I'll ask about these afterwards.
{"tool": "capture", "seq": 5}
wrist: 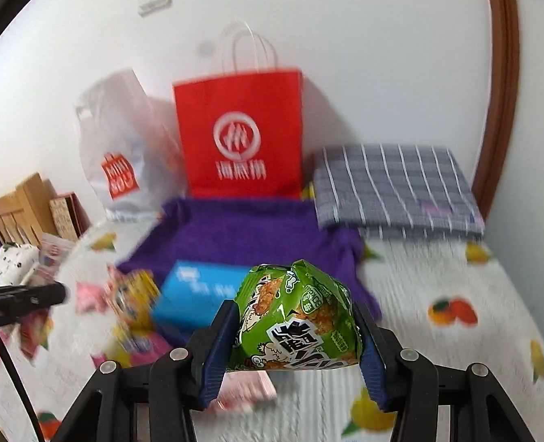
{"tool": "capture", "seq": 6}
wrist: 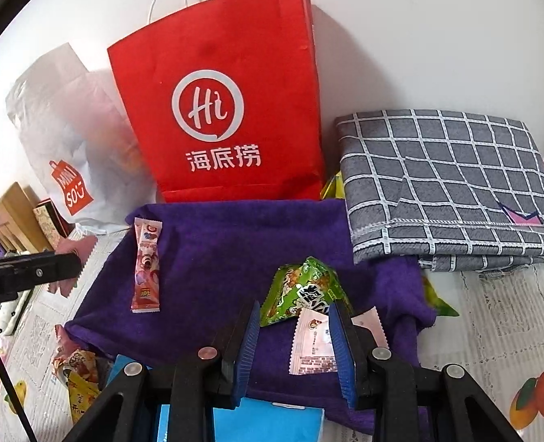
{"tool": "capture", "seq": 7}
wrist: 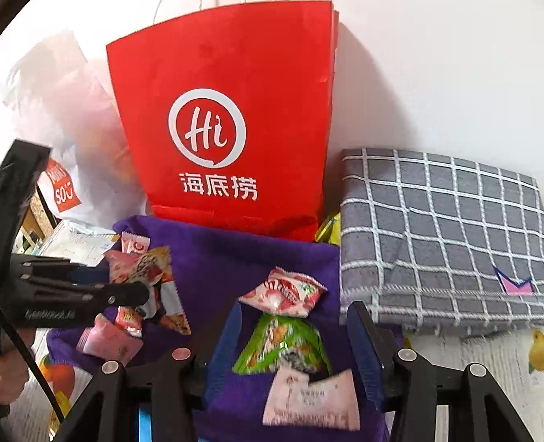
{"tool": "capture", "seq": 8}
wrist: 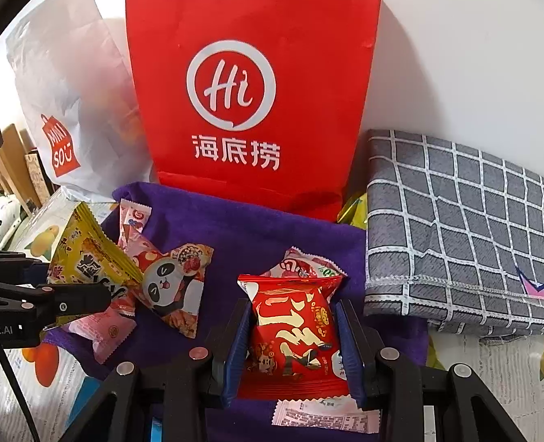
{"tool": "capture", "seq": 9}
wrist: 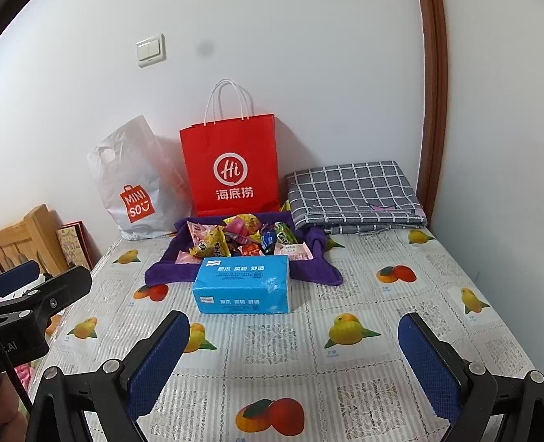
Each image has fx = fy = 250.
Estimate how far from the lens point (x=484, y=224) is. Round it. 18 inches
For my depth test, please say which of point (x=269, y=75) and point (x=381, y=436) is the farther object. point (x=269, y=75)
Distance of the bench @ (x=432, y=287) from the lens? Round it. 15 inches
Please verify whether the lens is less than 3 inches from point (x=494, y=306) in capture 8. no
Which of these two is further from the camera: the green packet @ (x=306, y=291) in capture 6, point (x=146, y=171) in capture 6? point (x=146, y=171) in capture 6
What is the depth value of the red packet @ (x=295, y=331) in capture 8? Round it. 4 inches
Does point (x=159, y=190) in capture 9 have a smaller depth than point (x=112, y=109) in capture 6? no
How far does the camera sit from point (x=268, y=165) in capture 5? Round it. 18 inches
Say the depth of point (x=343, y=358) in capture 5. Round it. 3 inches
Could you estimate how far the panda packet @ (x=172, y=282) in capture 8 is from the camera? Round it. 7 inches
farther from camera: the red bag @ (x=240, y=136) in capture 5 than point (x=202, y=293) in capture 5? yes
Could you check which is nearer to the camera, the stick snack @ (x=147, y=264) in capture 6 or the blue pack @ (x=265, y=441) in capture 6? the blue pack
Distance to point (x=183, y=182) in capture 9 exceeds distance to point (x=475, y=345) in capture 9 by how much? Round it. 17 inches
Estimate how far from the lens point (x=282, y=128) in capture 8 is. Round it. 8 inches
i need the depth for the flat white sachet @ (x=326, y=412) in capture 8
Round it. 5 inches
